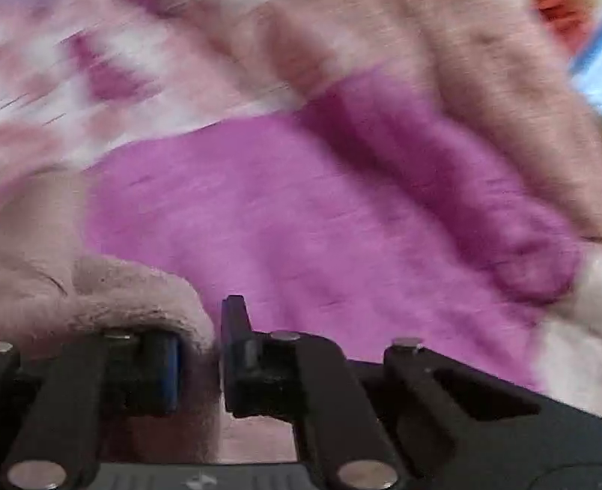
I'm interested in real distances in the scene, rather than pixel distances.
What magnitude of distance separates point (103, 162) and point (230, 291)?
11.6 centimetres

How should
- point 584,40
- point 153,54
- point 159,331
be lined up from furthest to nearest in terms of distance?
1. point 584,40
2. point 153,54
3. point 159,331

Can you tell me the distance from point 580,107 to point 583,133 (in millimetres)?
48

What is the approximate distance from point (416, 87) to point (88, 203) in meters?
0.54

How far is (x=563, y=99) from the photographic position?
0.88 meters

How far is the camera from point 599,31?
7.350ft

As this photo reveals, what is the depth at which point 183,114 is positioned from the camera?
0.47m

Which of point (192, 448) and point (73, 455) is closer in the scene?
point (73, 455)

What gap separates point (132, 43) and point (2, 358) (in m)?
0.48

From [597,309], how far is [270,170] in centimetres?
48.2

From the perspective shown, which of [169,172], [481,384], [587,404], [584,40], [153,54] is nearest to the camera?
[481,384]

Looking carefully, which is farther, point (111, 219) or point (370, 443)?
point (111, 219)

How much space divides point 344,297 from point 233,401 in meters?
0.31

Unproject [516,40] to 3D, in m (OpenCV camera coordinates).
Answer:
(0.362, -0.316, 0.823)

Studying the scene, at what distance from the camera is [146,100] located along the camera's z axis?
17.39 inches

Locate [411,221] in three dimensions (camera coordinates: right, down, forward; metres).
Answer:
(0.122, -0.024, 0.609)

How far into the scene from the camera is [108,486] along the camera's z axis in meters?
0.06

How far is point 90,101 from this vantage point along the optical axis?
379 mm

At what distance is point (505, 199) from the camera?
694mm

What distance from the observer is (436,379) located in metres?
0.09

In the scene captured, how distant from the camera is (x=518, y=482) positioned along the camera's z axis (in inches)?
2.43

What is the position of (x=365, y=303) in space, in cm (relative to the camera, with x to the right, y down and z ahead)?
(5.2, 4.6, 44.2)

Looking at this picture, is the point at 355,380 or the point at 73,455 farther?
the point at 355,380
